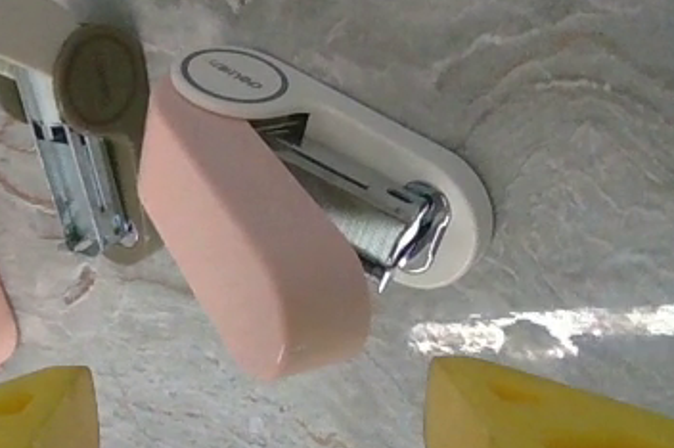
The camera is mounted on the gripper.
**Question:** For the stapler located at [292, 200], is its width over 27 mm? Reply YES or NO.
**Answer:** YES

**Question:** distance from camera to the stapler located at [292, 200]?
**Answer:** 11.8 cm

